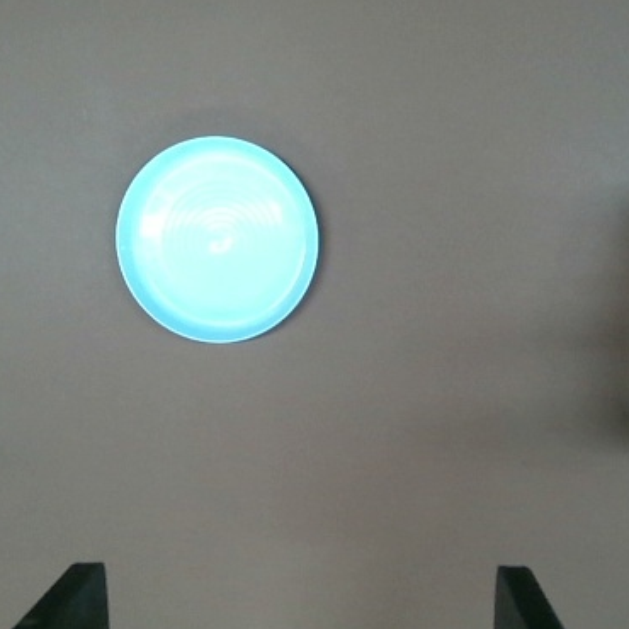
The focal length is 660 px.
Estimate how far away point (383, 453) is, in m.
0.64
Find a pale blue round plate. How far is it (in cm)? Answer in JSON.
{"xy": [218, 223], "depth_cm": 60.4}
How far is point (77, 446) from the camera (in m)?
0.65
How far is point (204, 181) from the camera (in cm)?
60.0
